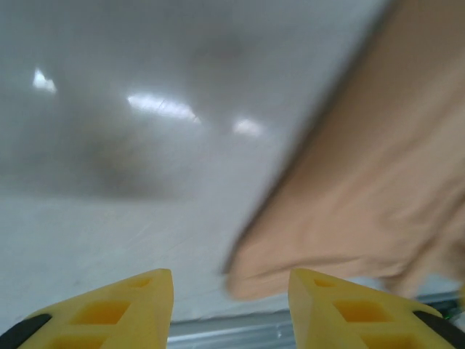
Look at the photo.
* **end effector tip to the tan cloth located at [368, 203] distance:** 4 in
